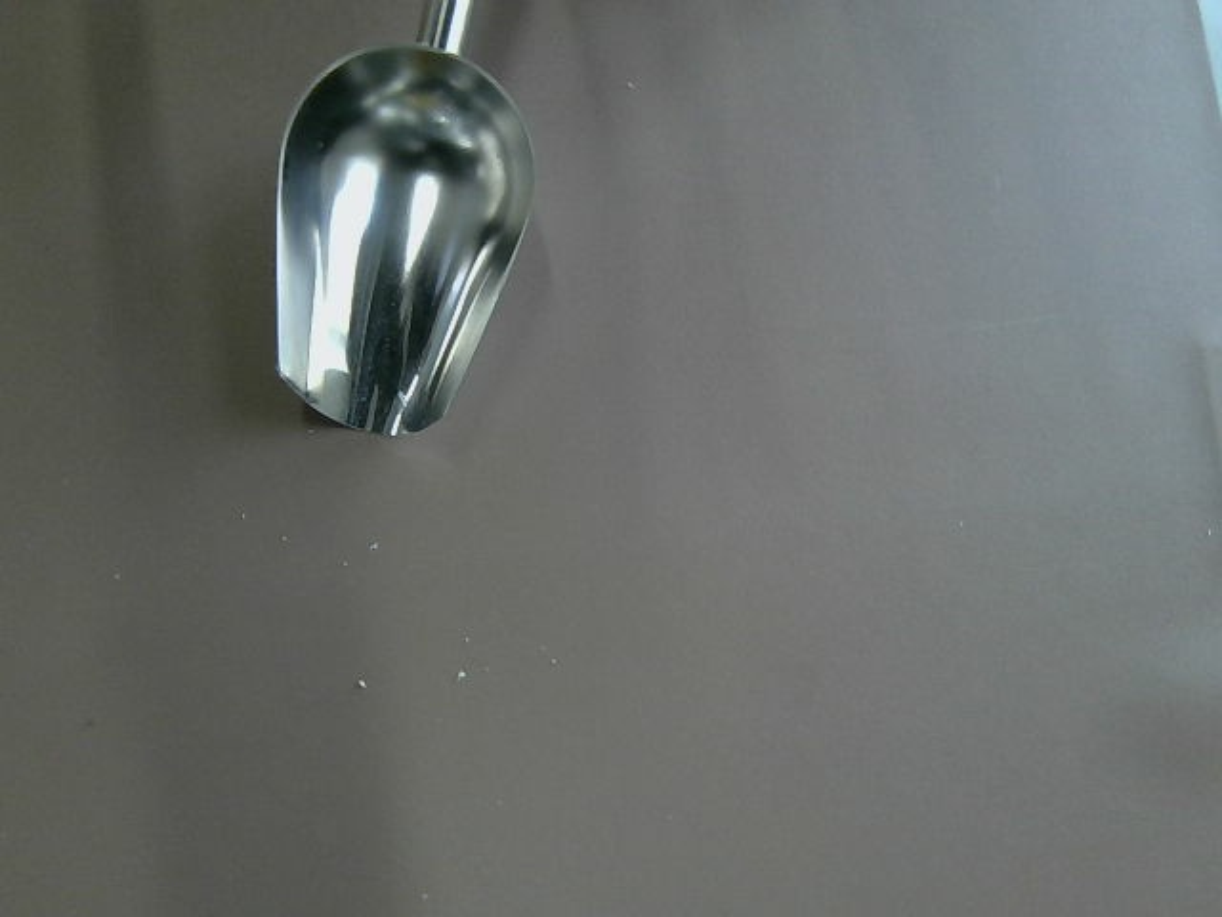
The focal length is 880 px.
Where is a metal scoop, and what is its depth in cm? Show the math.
Position in the image: (392, 247)
Opposite edges: (393, 436), (411, 45)
Apparent span = √((411 − 393)² + (436 − 45)²) = 391 px
Physical span ≈ 15.0 cm
Distance = focal length × physical span ÷ apparent span = 880 × 15.0 ÷ 391 = 33.8 cm
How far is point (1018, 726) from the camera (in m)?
0.376
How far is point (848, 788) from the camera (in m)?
0.369
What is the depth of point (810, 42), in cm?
39.8
